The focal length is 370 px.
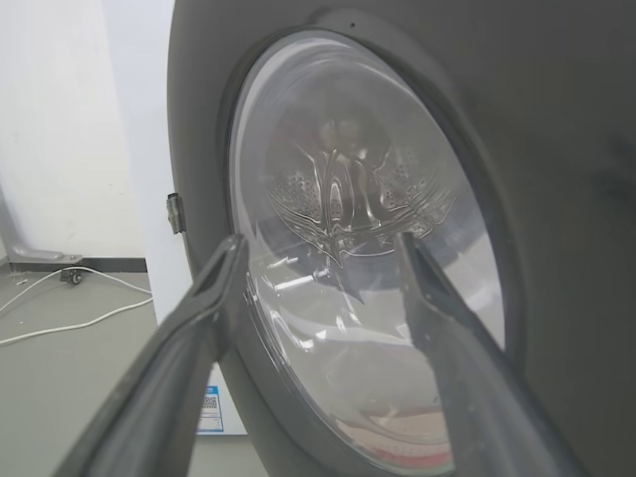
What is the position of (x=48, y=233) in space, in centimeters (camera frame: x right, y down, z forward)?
(-82.3, -1.6, 113.9)

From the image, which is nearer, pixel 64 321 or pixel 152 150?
pixel 152 150

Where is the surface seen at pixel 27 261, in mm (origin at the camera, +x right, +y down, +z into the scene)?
(-887, 70, 1141)

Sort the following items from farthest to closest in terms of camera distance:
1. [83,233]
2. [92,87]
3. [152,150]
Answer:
[83,233], [92,87], [152,150]

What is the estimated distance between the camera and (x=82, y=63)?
0.920 m

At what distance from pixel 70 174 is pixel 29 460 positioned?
2.387 feet

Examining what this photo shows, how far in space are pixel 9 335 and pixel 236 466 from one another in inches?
28.16

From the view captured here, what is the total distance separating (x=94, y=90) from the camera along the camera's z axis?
95.1 cm

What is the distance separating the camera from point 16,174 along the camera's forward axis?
3.453 feet

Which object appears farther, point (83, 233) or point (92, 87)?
point (83, 233)

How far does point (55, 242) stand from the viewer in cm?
115.4

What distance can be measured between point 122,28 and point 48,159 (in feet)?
2.775

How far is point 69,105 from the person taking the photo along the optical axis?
0.966 m

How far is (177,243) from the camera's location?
49.0cm

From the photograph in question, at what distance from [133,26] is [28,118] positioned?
0.838m

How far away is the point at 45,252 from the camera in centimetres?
114.7

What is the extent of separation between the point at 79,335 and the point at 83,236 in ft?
1.128

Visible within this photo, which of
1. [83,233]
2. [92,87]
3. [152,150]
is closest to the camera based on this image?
[152,150]

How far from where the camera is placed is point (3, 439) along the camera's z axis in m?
0.683

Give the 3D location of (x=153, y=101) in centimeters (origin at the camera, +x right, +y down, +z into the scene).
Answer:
(-18.6, -15.4, 41.5)

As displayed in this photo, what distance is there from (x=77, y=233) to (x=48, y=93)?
41.0 centimetres

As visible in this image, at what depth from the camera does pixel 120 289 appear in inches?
44.25
